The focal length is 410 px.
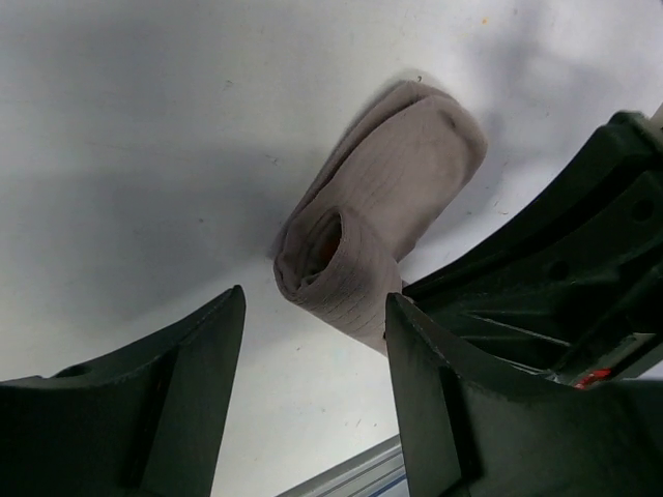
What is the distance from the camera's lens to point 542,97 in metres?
0.24

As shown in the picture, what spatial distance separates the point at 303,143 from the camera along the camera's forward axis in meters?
0.16

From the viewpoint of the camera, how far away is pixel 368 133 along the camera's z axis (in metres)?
0.17

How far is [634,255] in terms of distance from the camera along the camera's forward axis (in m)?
0.13

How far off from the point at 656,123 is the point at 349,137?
0.11 meters

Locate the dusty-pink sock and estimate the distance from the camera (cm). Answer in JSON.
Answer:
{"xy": [378, 222], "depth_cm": 20.0}

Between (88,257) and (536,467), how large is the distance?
13.4 centimetres

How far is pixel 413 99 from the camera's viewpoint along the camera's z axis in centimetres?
18.0

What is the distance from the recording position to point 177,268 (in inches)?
5.95

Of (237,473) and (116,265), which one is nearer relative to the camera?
(116,265)

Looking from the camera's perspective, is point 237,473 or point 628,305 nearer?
point 628,305

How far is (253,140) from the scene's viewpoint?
145 mm

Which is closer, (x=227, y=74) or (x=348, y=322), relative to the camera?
(x=227, y=74)

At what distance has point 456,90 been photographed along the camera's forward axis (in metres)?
0.19

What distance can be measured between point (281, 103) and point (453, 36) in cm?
8.8

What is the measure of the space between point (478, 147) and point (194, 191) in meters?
0.14

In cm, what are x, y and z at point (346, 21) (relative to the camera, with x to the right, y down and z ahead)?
(0.6, -8.2, 14.3)

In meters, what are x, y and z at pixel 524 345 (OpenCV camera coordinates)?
(0.090, 0.043, 0.186)
